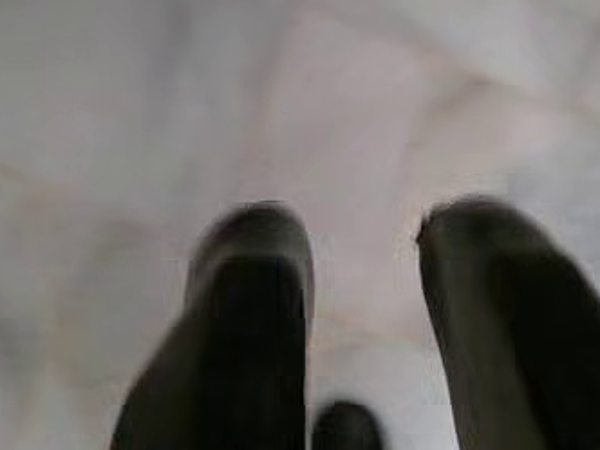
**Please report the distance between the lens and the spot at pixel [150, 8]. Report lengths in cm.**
around 75.2 centimeters

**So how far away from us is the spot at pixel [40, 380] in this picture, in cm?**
around 67.2 centimeters

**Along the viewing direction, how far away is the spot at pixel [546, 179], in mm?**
around 640 millimeters

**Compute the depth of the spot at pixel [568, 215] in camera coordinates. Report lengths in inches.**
around 25.0 inches

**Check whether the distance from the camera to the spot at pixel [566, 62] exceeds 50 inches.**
no

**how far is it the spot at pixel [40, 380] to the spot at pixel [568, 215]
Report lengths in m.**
around 0.500 meters

